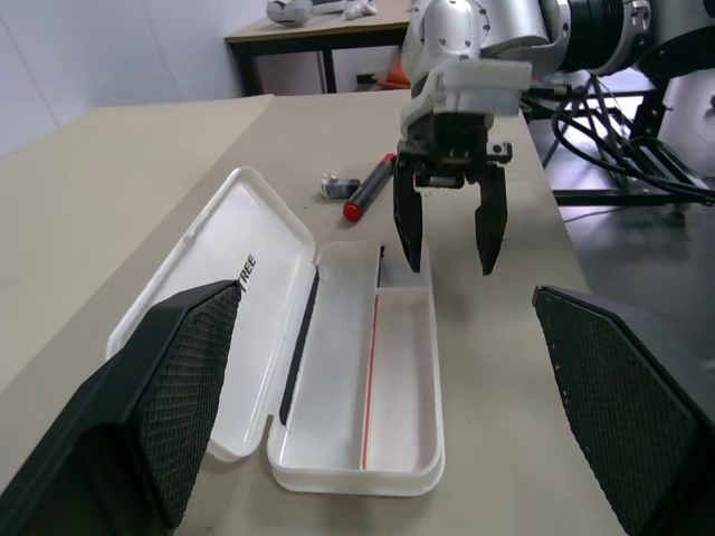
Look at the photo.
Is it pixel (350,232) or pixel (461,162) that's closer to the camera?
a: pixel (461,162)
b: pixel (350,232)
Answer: a
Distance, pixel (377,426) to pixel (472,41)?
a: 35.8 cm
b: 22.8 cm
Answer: b
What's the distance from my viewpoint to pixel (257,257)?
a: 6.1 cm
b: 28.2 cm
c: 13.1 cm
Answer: b
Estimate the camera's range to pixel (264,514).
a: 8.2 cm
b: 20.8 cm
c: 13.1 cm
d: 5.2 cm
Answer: b
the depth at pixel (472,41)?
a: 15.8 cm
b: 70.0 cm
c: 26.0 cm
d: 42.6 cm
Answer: c
